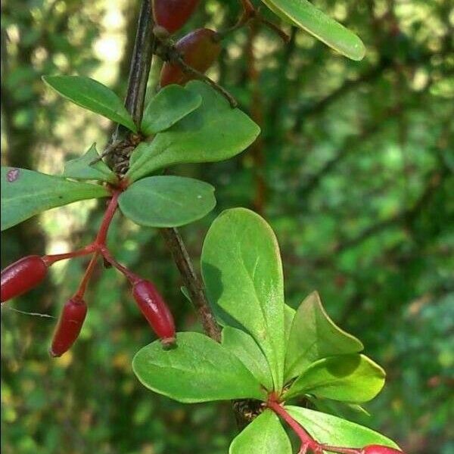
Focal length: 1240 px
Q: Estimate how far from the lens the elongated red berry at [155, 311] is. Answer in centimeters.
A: About 19.4 centimeters from the camera.
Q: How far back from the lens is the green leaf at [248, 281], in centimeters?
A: Somewhere near 20.8 centimeters.
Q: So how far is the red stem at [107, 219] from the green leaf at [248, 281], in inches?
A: Somewhere around 1.2 inches.
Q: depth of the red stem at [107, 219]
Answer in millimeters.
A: I'd say 188 millimeters.
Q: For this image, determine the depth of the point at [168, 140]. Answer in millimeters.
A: Looks like 198 millimeters.
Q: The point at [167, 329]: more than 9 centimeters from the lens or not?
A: yep
